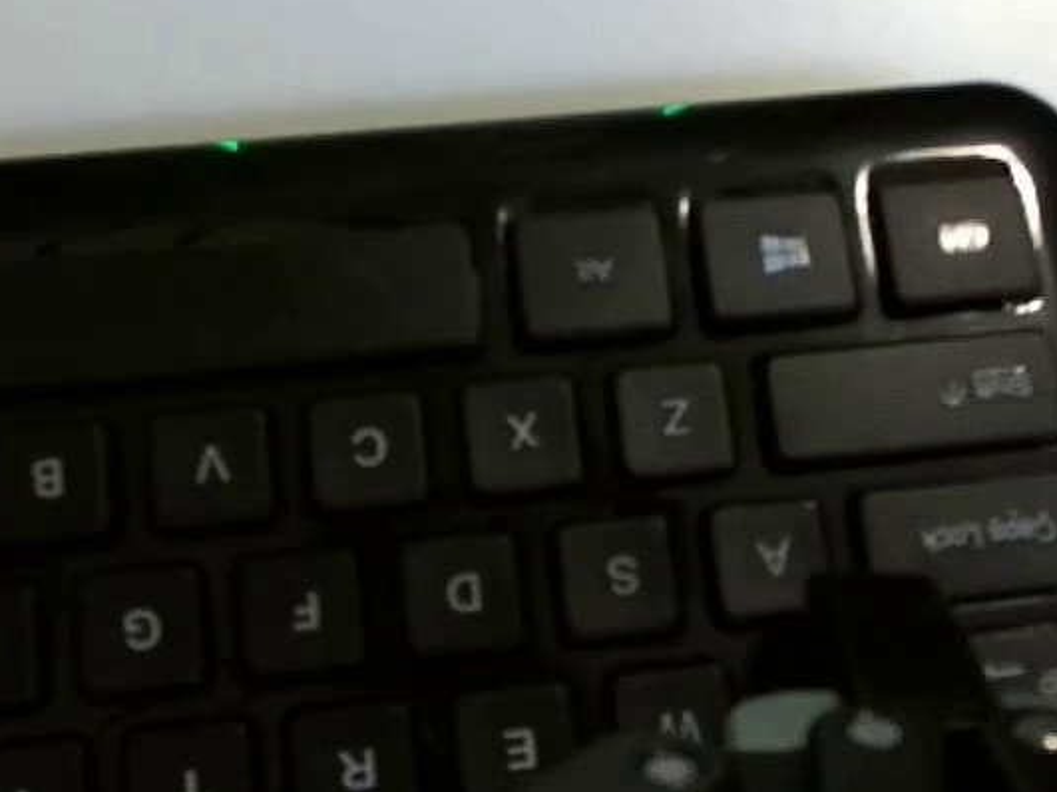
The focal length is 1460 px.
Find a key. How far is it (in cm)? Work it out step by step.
Location: (771, 554)
Edge pixels: (716, 566), (825, 554)
Size in the image = √((825 − 716)² + (566 − 554)²) = 110 px
Real size ≈ 1.3 cm
Distance from the camera = focal length × real size / size in the image = 1460 × 1.3 / 110 = 17.3 cm
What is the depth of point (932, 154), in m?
0.193
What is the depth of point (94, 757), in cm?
17.1
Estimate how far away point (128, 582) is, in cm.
17.3
